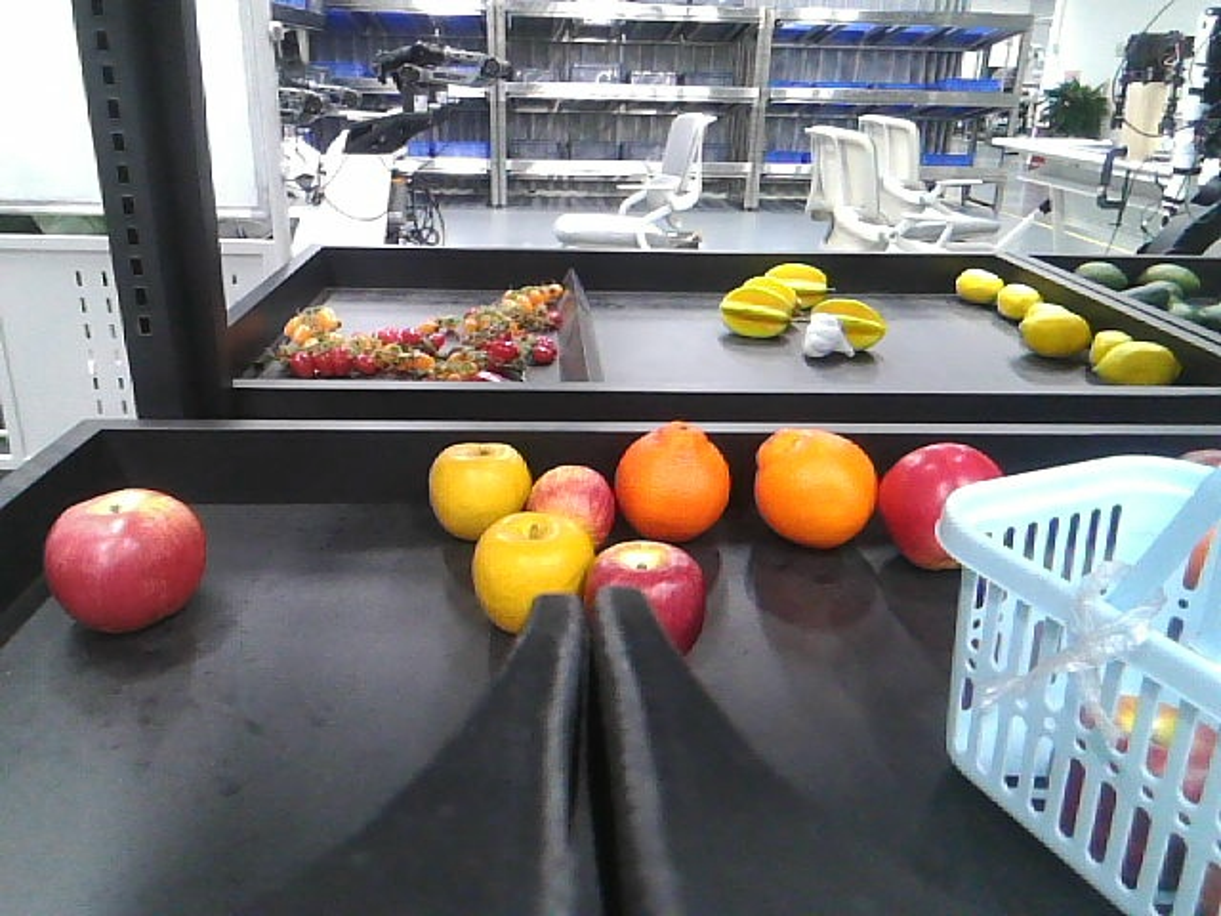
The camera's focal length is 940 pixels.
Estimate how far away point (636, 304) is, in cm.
152.8
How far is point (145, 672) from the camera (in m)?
0.586
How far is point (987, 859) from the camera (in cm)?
46.8
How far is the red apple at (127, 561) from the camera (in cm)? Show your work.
Actual size ≈ 9.1 cm
Opposite edges: (102, 494), (151, 623)
Size in pixels = √((151 − 102)² + (623 − 494)²) = 138 px
Distance from the camera = focal length × actual size / size in pixels = 940 × 9.1 / 138 = 62.0 cm
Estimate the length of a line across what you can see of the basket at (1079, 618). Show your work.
Actual size ≈ 21.6 cm
Opposite edges: (1079, 464), (1079, 873)
Size in pixels = 873 − 464 = 409 px
